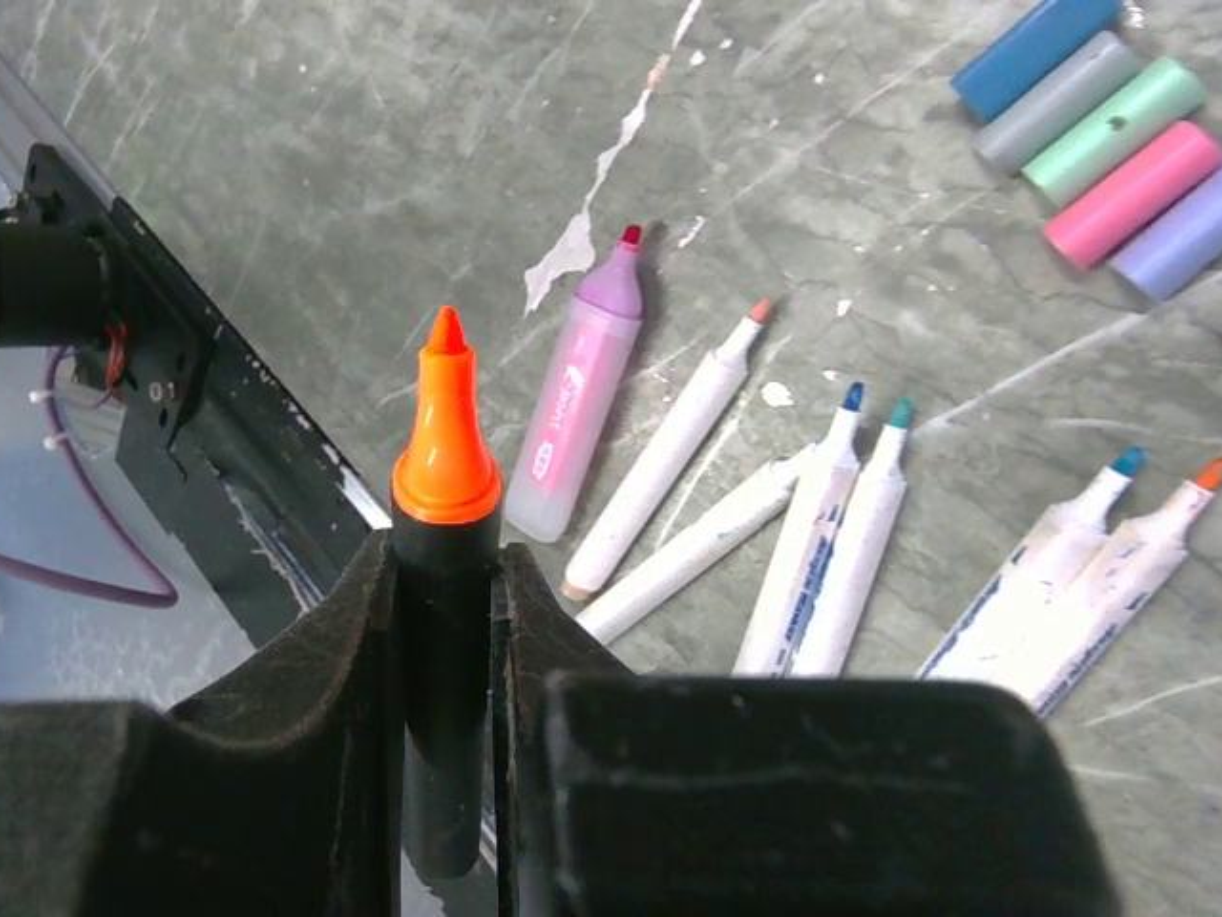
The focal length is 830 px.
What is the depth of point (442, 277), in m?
0.300
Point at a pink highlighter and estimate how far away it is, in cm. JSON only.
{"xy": [606, 304], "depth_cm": 24.4}
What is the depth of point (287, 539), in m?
0.378
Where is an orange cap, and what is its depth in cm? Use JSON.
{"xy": [447, 476], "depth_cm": 11.7}
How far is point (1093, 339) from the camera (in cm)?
18.2
